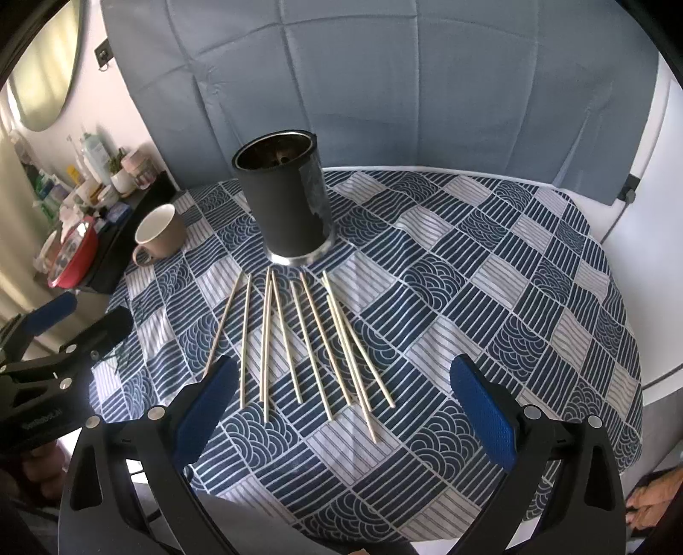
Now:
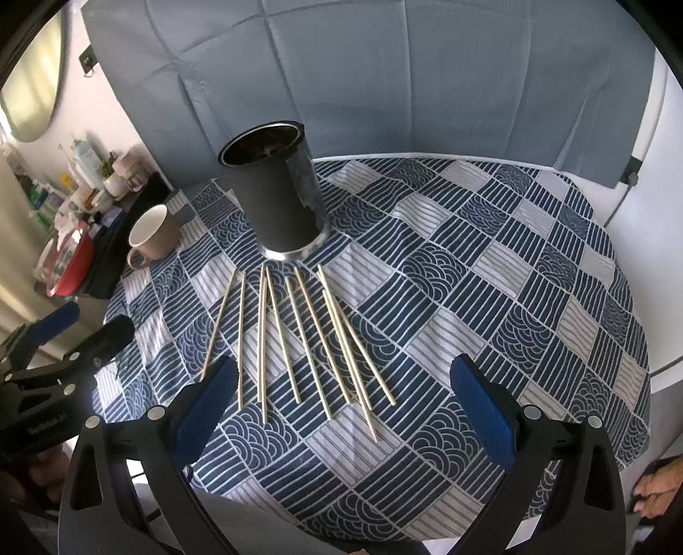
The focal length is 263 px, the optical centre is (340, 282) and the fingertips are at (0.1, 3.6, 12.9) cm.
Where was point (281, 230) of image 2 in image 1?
[289, 235]
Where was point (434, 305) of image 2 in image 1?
[434, 313]
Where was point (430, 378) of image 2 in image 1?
[428, 382]
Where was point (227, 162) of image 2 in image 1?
[241, 166]
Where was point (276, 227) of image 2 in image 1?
[285, 233]
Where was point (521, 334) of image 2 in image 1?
[516, 343]
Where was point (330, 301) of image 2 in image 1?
[333, 306]
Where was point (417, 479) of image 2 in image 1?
[414, 480]
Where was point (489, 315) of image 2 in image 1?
[486, 324]
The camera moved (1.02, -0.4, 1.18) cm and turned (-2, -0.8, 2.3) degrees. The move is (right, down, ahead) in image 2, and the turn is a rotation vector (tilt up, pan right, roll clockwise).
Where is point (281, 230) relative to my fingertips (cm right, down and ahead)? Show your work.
In image 1: (289, 235)
Lens distortion: small
Corrected for the turn = (289, 235) rotated by (2, 0.8, -2.3) degrees = (290, 228)
Disparity in x = 290 - 281 = 9 px, too small to triangulate
Depth ≈ 30.1 cm
Right of the camera ≈ -7.0 cm
Down from the camera ≈ -6.1 cm
From the fingertips = (right, down, depth) - fingertips = (-7.0, -6.1, 30.1) - (0.1, 3.6, 12.9) = (-7.1, -9.7, 17.2) cm
Between the fingers? no
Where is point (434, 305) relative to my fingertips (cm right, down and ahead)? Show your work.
In image 1: (434, 313)
Lens distortion: small
Corrected for the turn = (434, 313) rotated by (2, 0.8, -2.3) degrees = (439, 300)
Disparity in x = 439 - 434 = 5 px, too small to triangulate
Depth ≈ 30.0 cm
Right of the camera ≈ 11.3 cm
Down from the camera ≈ 2.7 cm
From the fingertips = (right, down, depth) - fingertips = (11.3, 2.7, 30.0) - (0.1, 3.6, 12.9) = (11.2, -0.9, 17.1) cm
Between the fingers? no
